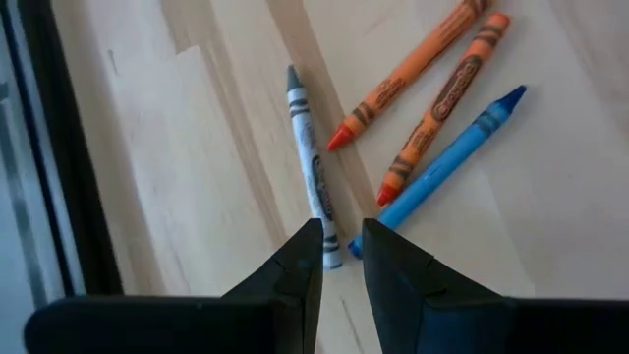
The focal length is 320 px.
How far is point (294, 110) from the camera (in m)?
0.140
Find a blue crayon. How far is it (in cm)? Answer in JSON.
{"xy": [443, 168], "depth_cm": 12.4}
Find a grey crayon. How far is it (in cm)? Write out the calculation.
Pixel: (314, 168)
Endpoints: (289, 67), (335, 268)
Span in pixels = sqrt((335 - 289)^2 + (268 - 67)^2) = 206 px
True span ≈ 9.0 cm
Depth = focal length * true span / span in pixels = 320 * 9.0 / 206 = 14.0 cm
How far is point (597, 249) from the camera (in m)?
0.115
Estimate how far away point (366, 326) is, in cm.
13.5
